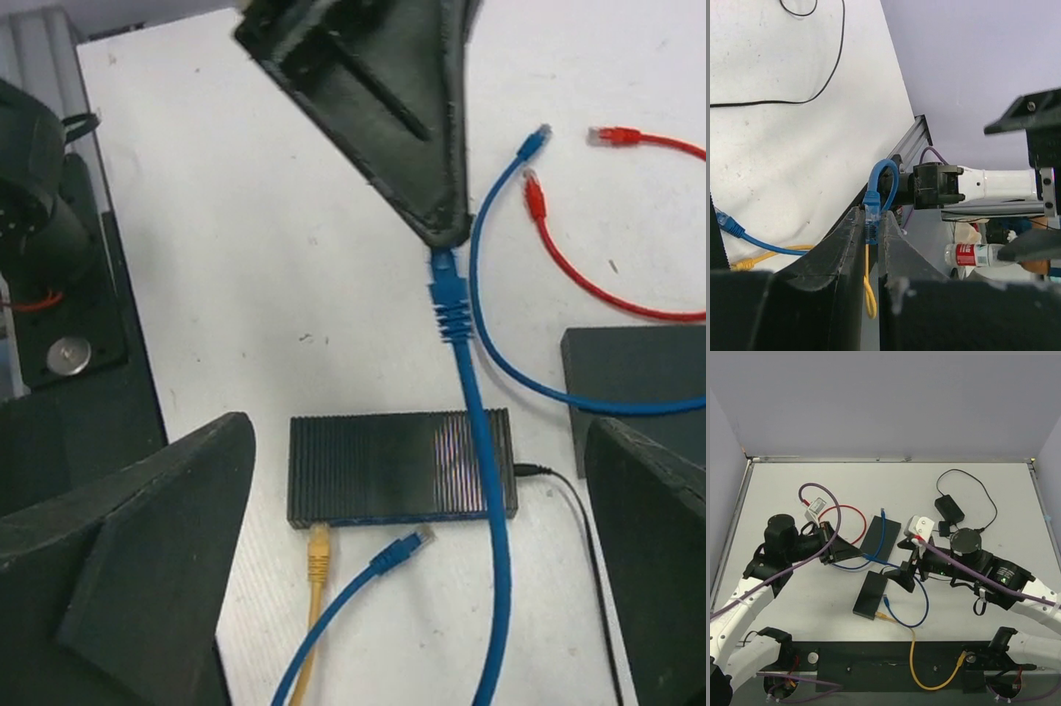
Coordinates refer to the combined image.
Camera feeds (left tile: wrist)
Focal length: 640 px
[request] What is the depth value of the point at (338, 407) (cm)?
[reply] 44.3 centimeters
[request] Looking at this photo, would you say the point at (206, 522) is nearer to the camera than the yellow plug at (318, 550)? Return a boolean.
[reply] true
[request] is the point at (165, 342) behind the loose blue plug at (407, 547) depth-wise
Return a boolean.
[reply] true
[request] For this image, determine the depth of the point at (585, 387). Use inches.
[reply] 16.1 inches
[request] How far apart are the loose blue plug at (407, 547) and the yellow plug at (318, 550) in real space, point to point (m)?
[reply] 0.054 meters
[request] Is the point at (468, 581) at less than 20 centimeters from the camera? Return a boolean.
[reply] false
